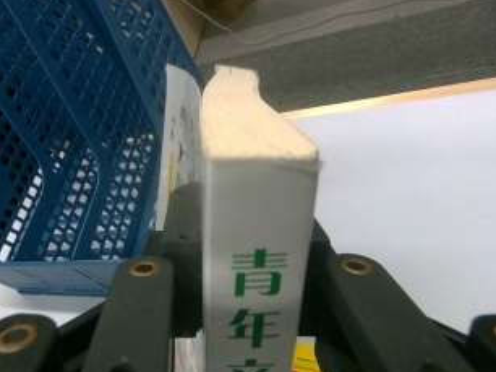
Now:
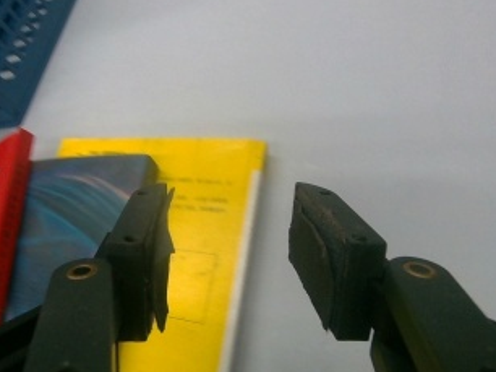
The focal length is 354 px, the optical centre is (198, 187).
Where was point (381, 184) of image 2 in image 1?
out of view
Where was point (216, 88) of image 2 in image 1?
hidden
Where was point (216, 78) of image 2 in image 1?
hidden
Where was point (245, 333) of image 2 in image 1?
out of view
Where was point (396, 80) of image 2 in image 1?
out of view
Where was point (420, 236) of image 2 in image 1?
out of view
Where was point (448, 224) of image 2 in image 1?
out of view
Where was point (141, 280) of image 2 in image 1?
on the gripper
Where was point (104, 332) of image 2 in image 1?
on the gripper
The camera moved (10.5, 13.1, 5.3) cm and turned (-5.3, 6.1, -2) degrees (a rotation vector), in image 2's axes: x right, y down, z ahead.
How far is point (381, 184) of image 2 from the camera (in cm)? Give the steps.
In image 1: out of view, so can't triangulate
Depth ≈ 18.4 cm
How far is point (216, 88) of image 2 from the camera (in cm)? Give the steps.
In image 1: hidden, so can't triangulate
Depth ≈ 25.2 cm
